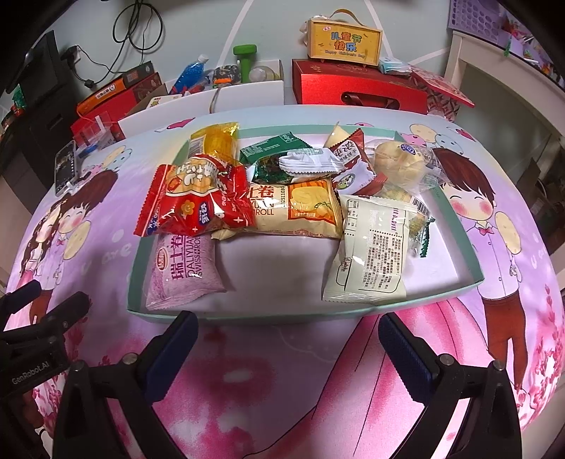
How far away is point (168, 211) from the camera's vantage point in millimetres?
128

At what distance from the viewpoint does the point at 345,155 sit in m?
0.196

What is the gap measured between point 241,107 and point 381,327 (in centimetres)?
46.5

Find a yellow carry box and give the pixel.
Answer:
(344, 39)

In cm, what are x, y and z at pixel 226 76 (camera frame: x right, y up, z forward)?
(-17.9, 51.6, 47.8)

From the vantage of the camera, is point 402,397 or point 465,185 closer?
point 402,397

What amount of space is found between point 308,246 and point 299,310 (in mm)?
56

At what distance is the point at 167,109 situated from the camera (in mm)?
356

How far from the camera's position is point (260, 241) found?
190mm

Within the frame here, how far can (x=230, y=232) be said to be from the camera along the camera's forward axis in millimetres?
162

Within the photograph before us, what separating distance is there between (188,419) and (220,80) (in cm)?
72.9

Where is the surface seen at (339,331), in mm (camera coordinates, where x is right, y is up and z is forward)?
(39, -60, 148)

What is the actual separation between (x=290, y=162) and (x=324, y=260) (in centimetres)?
8.3

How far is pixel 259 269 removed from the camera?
176mm

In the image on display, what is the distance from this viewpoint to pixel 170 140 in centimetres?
30.5

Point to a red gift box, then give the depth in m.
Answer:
(357, 92), 0.384 m

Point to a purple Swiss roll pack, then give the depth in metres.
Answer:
(184,272), 0.139 metres

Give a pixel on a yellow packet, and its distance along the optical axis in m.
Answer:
[219, 141], 0.205 m

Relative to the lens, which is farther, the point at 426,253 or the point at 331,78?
the point at 331,78

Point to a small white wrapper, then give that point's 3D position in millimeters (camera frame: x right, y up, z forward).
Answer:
(307, 162), at (17, 67, 159)

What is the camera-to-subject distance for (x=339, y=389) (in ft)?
0.409

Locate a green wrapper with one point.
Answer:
(272, 150)

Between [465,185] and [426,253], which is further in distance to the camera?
[465,185]
